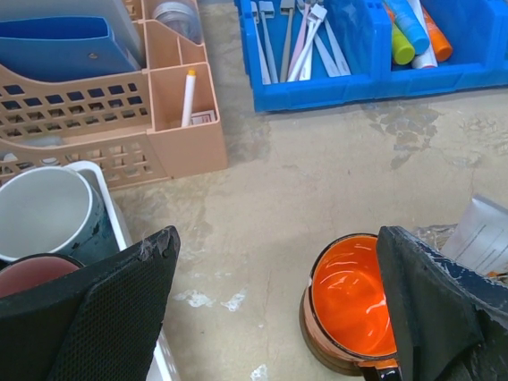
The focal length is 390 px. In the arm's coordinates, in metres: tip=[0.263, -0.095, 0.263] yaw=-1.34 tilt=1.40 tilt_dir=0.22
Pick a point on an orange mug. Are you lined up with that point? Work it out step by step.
Orange mug: at (346, 327)
Going straight down, the gripper lands at: (280, 342)
Gap right in the image ~ 0.058 m
Gap up in the image ~ 0.007 m
Image right, in the arm's axes = (cos(yaw), sin(yaw)) = (cos(-1.34), sin(-1.34)) = (0.229, -0.973)
Image up, in the arm's axes = (-sin(yaw), cos(yaw)) = (0.973, 0.229)
Move = gap right * image right + gap up * image up = 0.058 * (0.229, -0.973) + 0.007 * (0.973, 0.229) = (0.020, -0.055) m
New position = tip + move = (0.263, -0.095) + (0.020, -0.055) = (0.283, -0.150) m
Distance to move = sqrt(0.020**2 + (-0.055)**2) = 0.059 m
Lined up (within 0.02 m)? 0.059 >= 0.02, so no
